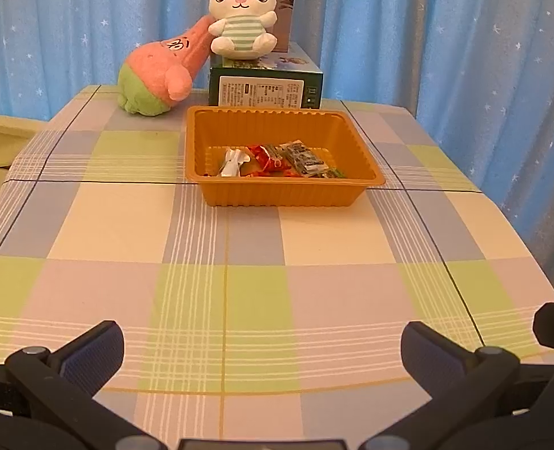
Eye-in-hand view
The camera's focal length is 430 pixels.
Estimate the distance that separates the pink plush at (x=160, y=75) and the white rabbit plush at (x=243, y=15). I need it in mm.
192 mm
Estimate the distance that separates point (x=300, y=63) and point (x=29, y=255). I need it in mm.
583 mm
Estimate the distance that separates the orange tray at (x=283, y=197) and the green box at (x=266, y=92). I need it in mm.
251 mm
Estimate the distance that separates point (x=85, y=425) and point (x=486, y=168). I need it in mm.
1214 mm
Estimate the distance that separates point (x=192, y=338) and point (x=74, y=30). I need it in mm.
1076 mm
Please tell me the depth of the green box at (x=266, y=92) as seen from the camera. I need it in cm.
73.8 cm
